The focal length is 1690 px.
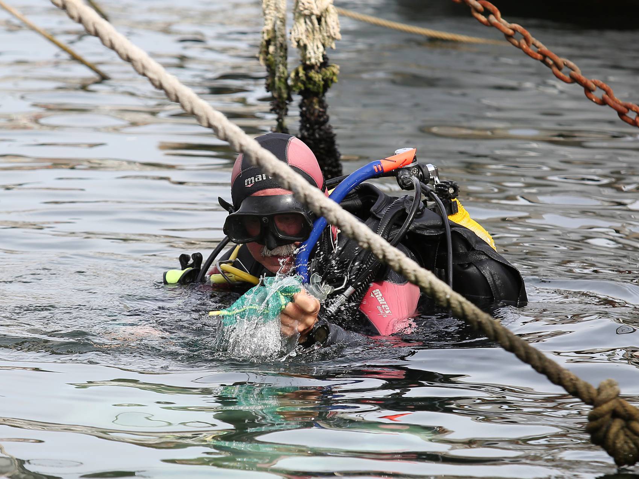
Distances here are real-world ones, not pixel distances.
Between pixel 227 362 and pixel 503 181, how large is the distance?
7.59 meters

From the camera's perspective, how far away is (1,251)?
1057cm

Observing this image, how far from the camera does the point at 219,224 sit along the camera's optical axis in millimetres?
12013

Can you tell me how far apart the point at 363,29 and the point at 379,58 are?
24.4 ft

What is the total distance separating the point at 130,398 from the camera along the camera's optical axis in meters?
5.90

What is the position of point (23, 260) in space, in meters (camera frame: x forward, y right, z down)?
(10.27, -1.80, 0.13)

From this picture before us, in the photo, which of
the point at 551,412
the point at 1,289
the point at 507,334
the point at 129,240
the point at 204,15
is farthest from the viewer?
the point at 204,15

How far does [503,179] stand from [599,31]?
1878 cm

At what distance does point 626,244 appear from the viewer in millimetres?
10742

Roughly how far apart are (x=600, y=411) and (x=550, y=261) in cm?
550

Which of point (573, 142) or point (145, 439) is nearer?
point (145, 439)

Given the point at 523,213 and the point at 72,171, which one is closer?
the point at 523,213

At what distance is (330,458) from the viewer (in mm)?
4934

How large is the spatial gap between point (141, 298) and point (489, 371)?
105 inches

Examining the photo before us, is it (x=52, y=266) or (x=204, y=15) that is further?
(x=204, y=15)

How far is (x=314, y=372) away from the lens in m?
6.47

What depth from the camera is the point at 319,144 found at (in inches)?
554

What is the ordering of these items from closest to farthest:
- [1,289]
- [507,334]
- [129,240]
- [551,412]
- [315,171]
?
[507,334], [551,412], [315,171], [1,289], [129,240]

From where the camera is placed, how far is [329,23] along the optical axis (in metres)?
12.5

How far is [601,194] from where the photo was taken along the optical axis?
43.4 ft

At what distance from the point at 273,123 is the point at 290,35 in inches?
200

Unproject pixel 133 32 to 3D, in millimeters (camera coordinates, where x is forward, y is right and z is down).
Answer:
(32580, -3585, -4007)

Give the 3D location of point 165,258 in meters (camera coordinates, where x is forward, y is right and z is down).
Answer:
(10.52, -0.96, 0.12)
